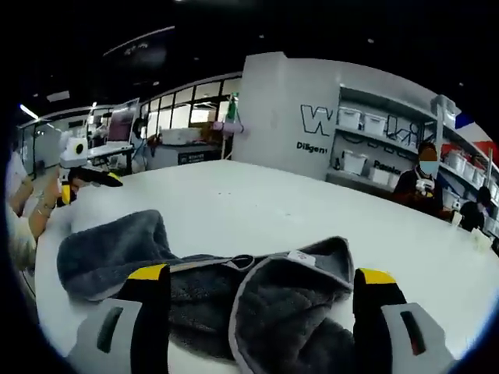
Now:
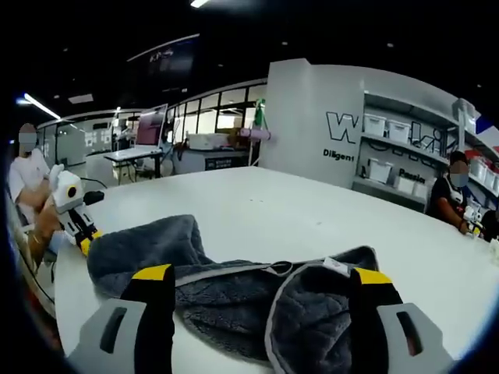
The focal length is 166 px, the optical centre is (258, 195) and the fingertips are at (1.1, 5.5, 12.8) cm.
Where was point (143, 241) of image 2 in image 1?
[108, 239]
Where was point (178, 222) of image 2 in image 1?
[143, 218]
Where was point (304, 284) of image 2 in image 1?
[269, 278]
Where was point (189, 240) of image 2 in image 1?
[151, 235]
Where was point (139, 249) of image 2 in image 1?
[104, 248]
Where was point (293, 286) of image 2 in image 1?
[257, 281]
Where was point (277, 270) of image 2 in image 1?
[239, 265]
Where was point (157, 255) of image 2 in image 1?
[121, 252]
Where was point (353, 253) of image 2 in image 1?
[324, 244]
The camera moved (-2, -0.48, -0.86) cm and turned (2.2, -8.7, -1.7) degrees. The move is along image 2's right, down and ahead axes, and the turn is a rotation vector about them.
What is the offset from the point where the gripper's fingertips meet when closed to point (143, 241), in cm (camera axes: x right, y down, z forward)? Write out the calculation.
In image 1: (108, 239)
Lens distortion: too large to triangulate
Depth ≈ 19.9 cm
Right of the camera ≈ -17.2 cm
Down from the camera ≈ 6.9 cm
From the fingertips = (right, down, depth) - fingertips = (-17.2, 6.9, 19.9) - (1.1, 5.5, 12.8) = (-18.3, 1.4, 7.1) cm
Would closing now pinch that exact spot? no
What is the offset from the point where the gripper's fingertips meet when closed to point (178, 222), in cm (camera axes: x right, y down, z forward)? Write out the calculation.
In image 1: (143, 218)
Lens distortion: too large to triangulate
Depth ≈ 25.4 cm
Right of the camera ≈ -13.4 cm
Down from the camera ≈ 4.6 cm
From the fingertips = (right, down, depth) - fingertips = (-13.4, 4.6, 25.4) - (1.1, 5.5, 12.8) = (-14.5, -0.9, 12.6) cm
Would closing now pinch that exact spot? no
